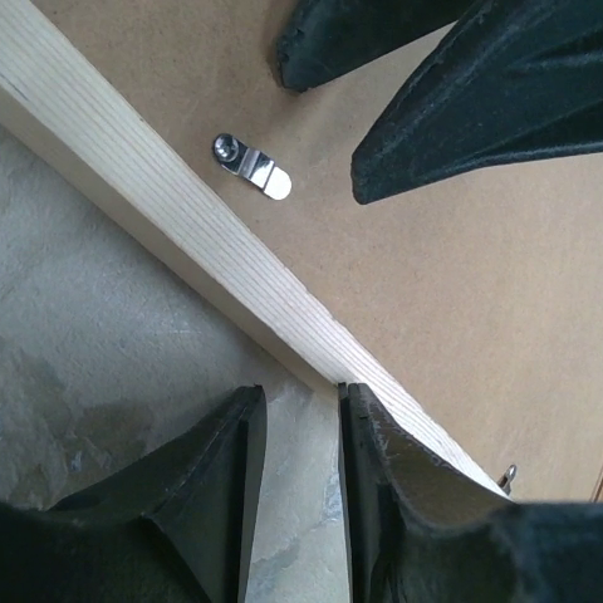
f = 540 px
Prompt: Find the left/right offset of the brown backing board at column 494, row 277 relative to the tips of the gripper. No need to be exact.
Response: right by 0.07 metres

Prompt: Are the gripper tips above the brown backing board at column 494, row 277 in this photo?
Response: no

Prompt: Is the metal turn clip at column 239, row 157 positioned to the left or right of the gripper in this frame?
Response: left

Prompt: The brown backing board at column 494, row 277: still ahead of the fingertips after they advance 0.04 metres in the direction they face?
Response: yes

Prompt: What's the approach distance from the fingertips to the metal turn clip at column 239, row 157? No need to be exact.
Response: 0.03 metres

